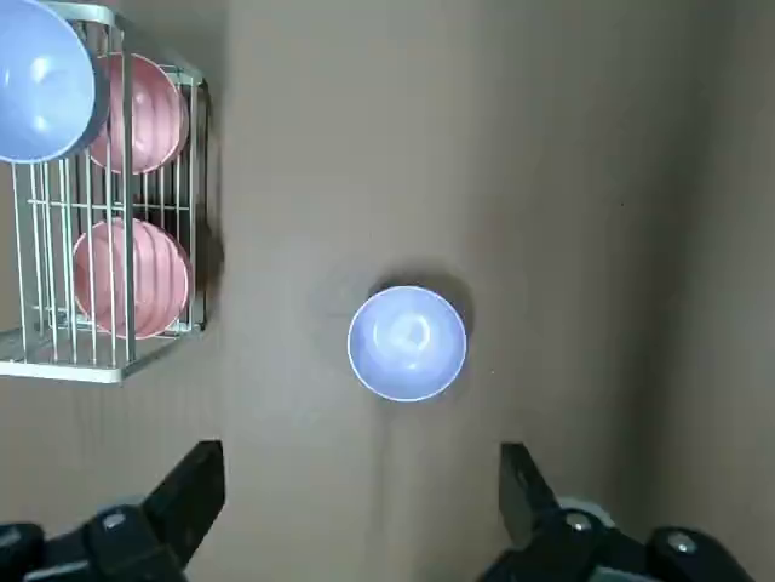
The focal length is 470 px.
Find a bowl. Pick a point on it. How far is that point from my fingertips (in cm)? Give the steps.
Where the fingertips would meet: at (364, 450), depth: about 15.6 cm
Bowl: at (407, 342), depth: about 58.3 cm
Forward = object depth - fingertip depth = 58.3 - 15.6 = 42.7 cm
Right of the fingertips: about 3.0 cm
Down from the fingertips: about 0.5 cm
Distance = sqrt(forward^2 + right^2 + down^2) = sqrt(42.7^2 + 3.0^2 + 0.5^2) = 42.8 cm
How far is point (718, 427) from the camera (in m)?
0.598
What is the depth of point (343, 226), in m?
0.573
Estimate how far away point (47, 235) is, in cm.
46.7
